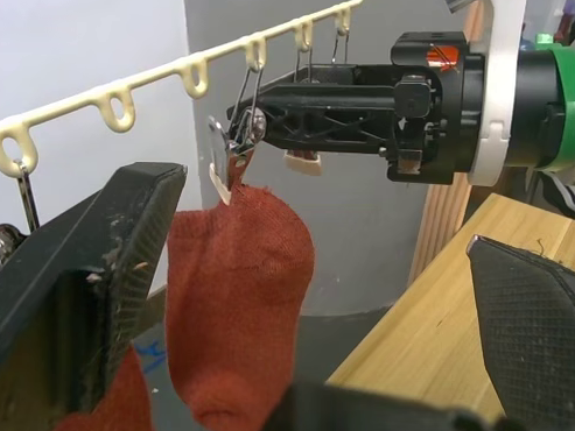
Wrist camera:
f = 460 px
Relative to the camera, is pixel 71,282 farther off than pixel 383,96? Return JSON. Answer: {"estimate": false}
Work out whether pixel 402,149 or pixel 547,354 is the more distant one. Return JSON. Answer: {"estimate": "pixel 402,149"}
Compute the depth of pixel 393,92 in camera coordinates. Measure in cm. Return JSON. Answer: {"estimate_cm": 15.9}
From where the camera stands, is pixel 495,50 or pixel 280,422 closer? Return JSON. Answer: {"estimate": "pixel 280,422"}
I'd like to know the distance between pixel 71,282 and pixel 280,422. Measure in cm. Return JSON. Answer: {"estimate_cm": 3.4}
